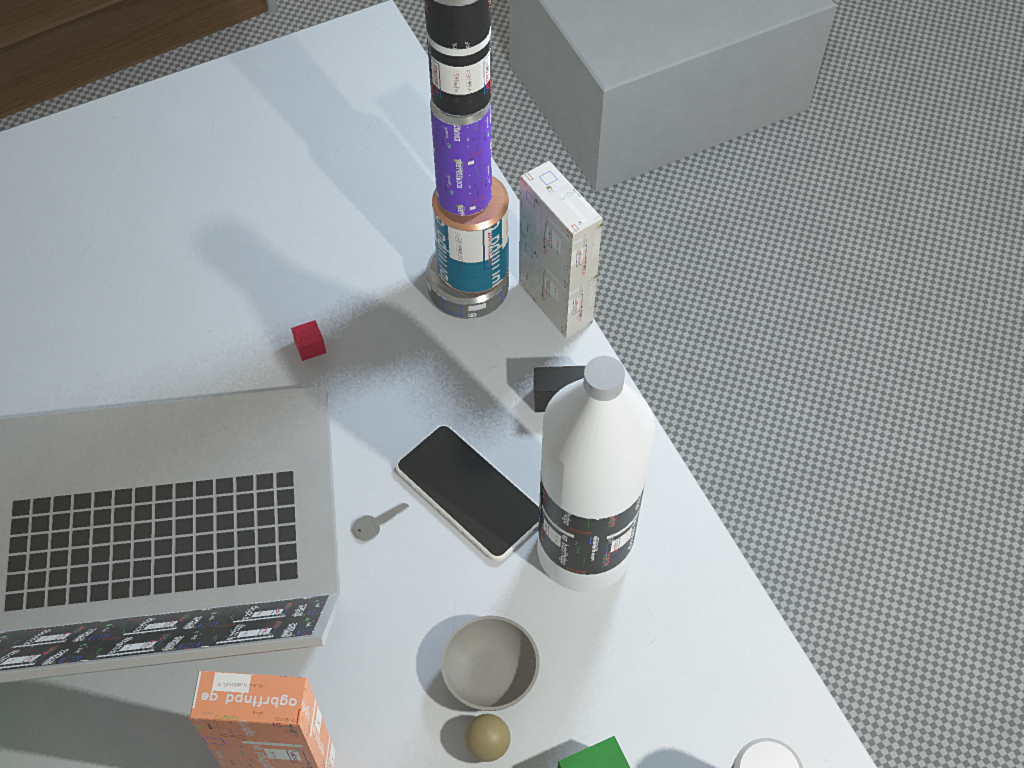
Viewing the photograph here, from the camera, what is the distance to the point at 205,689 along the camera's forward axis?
990mm

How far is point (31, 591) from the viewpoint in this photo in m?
1.220

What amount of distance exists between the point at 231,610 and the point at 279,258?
1.368 feet

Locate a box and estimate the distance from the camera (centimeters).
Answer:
(260,721), 97.7 centimeters

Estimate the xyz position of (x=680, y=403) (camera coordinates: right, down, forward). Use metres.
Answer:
(0.269, 0.031, 2.147)

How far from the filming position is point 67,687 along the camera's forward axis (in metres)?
1.186

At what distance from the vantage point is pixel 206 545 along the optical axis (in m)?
1.243

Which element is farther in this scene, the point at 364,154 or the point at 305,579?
the point at 364,154

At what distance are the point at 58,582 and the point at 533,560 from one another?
434 mm

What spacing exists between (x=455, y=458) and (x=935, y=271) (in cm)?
128.1

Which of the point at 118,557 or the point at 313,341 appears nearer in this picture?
the point at 118,557

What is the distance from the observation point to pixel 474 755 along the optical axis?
1131mm

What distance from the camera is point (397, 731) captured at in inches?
45.91

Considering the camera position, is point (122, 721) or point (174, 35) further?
point (174, 35)

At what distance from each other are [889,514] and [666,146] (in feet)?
2.466

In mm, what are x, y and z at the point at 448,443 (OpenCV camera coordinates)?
(-62, 58, 1305)

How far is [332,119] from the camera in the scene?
5.029ft

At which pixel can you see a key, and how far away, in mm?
(374, 524), 1265 mm

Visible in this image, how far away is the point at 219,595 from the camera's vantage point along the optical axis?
47.98 inches
